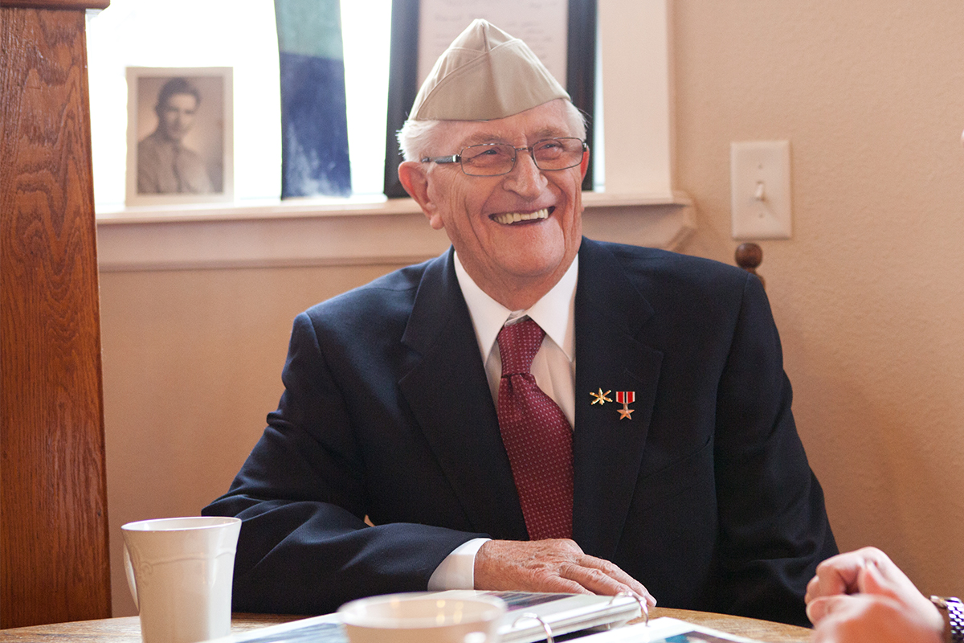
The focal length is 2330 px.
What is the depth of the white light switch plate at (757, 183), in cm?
262.8
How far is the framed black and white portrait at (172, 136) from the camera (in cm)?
276.6
